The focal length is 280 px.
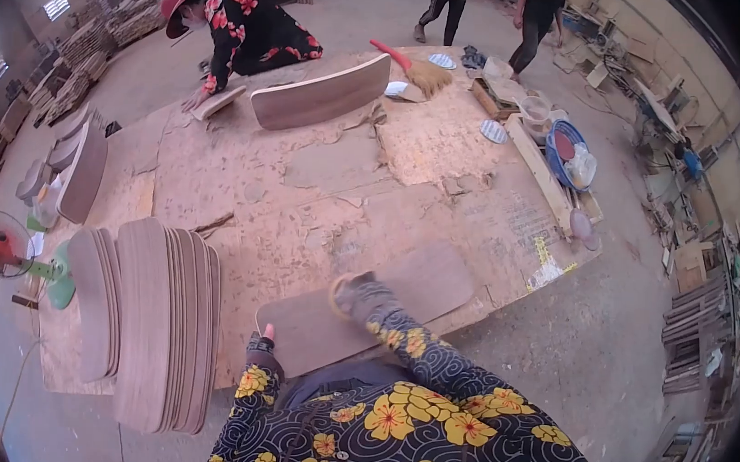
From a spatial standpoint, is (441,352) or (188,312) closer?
(441,352)

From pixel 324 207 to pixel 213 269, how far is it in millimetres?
358

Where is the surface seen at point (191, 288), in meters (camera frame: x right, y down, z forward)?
(-0.447, 0.143, 0.597)

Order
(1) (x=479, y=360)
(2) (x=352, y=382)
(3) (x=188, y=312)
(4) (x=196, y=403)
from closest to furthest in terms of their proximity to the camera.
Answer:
(2) (x=352, y=382)
(4) (x=196, y=403)
(3) (x=188, y=312)
(1) (x=479, y=360)

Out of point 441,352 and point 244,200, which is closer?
point 441,352

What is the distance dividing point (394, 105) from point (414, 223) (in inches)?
19.46

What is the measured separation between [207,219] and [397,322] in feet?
2.102

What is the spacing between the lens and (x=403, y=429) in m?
0.238

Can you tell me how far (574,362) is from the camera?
138.0 centimetres

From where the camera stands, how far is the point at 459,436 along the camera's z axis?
0.687 feet

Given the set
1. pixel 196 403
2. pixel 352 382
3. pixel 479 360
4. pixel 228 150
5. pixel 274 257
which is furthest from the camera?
pixel 479 360

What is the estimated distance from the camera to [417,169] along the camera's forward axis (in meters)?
0.876

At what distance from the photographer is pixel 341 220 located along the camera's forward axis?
0.784 metres

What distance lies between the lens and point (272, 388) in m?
0.450

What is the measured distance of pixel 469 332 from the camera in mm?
1478

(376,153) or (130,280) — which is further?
(376,153)

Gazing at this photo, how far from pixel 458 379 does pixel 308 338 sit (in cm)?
35.4

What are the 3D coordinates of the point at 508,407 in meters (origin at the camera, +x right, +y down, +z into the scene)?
(0.166, 0.199, 0.249)

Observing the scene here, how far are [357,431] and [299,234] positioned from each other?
1.920ft

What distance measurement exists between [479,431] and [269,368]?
408 millimetres

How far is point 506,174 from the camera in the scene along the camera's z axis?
35.88 inches

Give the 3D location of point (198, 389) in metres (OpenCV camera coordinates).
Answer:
(-0.409, 0.385, 0.509)

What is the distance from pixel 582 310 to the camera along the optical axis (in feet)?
5.005
